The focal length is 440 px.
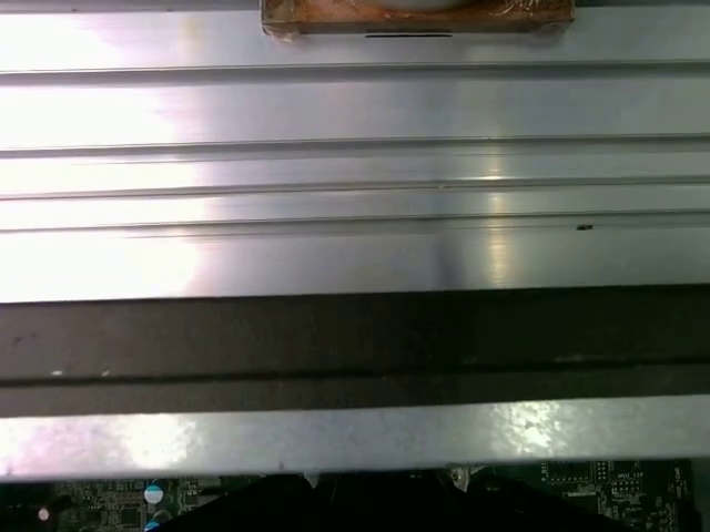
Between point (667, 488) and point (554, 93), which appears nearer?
point (667, 488)

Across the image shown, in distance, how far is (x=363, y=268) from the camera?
0.749 feet

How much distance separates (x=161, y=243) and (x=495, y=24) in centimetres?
20.4

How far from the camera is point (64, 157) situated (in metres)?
0.221

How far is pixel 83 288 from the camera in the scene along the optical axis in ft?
0.729

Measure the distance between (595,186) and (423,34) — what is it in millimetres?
120

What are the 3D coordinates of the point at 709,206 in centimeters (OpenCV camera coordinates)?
(19.1, -3.4, 23.3)

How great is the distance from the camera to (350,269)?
0.749 feet

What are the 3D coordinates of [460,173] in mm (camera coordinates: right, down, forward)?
(56, -50, 227)

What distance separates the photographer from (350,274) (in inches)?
8.99

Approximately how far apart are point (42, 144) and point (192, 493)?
185mm

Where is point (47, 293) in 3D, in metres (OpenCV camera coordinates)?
(-0.155, 0.011, 0.221)

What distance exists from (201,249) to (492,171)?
0.509 feet

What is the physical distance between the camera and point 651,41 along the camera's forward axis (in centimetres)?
22.8

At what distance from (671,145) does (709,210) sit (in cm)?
4.1

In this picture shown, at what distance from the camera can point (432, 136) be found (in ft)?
0.739

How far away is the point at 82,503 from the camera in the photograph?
187mm

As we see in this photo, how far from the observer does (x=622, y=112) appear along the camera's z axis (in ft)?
0.746

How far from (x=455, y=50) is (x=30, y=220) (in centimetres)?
23.3

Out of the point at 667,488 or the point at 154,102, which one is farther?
the point at 154,102
